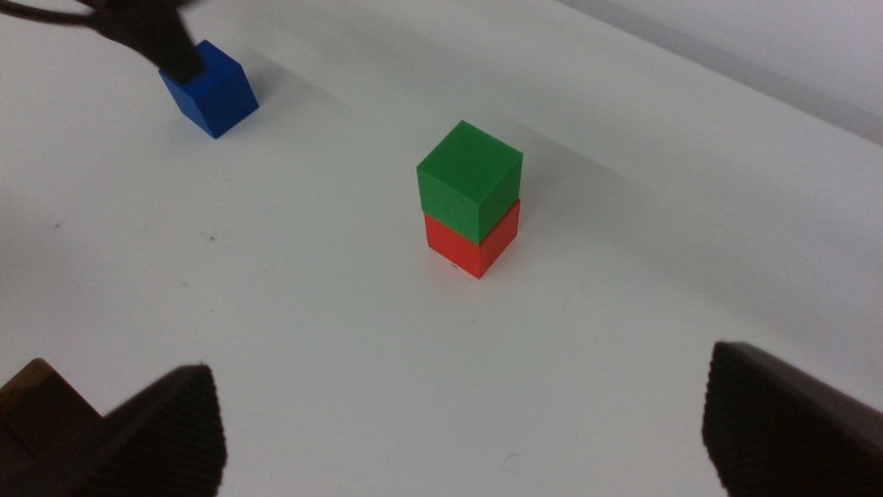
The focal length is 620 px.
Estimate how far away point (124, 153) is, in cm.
53.6
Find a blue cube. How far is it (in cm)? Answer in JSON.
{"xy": [215, 101], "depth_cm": 51.4}
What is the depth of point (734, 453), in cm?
11.3
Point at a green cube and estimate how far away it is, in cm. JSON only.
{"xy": [471, 170], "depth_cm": 39.7}
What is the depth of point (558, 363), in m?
0.43
